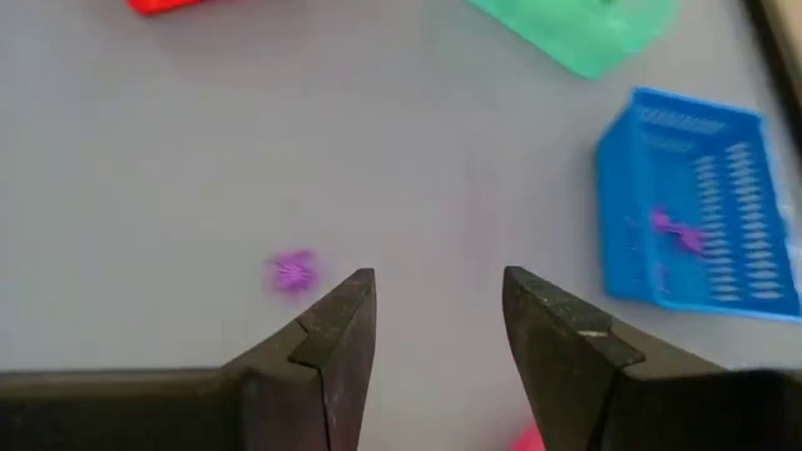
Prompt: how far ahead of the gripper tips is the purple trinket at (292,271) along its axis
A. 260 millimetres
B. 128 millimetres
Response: B.

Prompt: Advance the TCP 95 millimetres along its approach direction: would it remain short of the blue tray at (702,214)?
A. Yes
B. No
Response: A.

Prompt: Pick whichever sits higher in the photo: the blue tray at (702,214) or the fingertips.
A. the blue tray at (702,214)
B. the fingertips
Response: A.

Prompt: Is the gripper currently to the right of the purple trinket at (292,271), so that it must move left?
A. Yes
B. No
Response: A.

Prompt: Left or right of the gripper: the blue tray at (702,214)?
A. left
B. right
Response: B.

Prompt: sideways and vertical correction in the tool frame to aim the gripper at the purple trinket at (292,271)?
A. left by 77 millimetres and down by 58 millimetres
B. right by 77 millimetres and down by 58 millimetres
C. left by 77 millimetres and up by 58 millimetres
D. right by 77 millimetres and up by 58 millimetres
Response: A.

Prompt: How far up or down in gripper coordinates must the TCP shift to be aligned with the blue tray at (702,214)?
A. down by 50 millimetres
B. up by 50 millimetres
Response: A.

